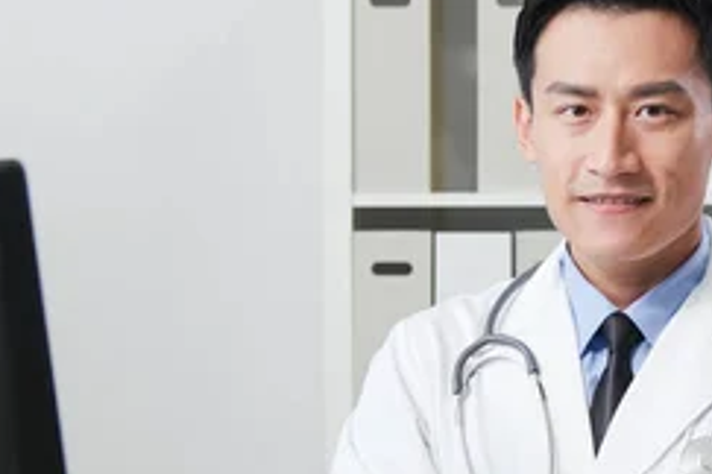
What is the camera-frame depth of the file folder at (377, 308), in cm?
269.1
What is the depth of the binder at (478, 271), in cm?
269.7
